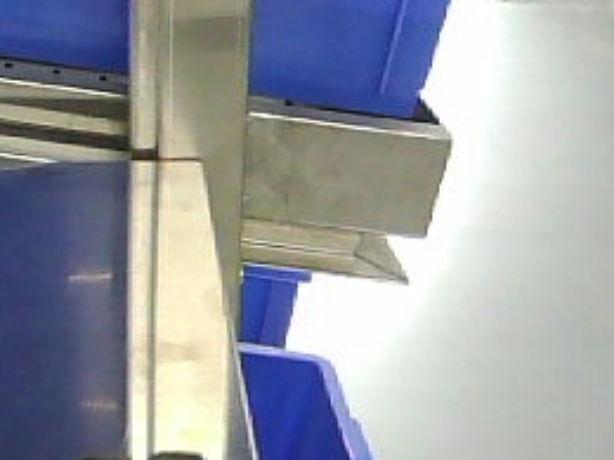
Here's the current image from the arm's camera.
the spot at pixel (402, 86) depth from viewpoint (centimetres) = 73.8
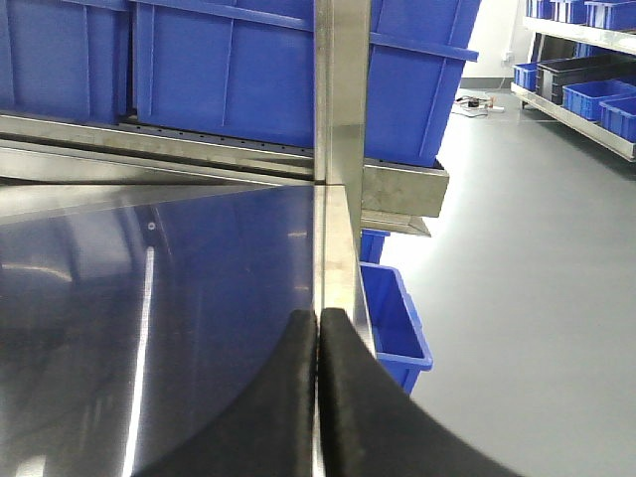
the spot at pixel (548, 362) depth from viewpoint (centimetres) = 146.0
